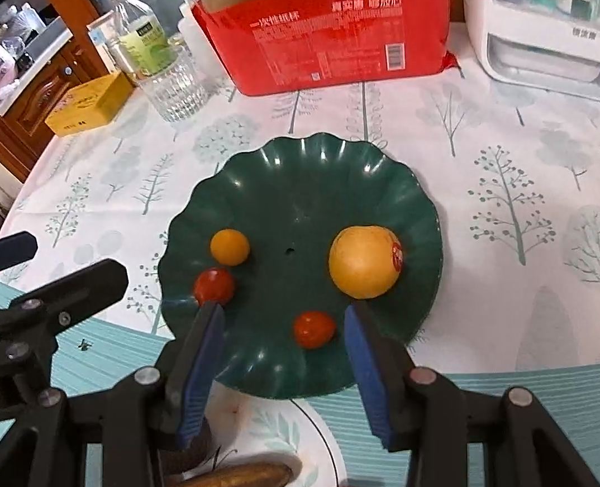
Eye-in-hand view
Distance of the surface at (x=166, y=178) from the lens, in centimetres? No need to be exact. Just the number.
39

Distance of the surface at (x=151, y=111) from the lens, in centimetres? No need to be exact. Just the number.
48

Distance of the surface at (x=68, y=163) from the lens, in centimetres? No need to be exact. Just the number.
48

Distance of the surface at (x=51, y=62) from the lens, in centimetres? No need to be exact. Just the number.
108

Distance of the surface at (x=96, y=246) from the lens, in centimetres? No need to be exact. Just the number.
36

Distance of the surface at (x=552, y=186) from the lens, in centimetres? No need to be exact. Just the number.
26

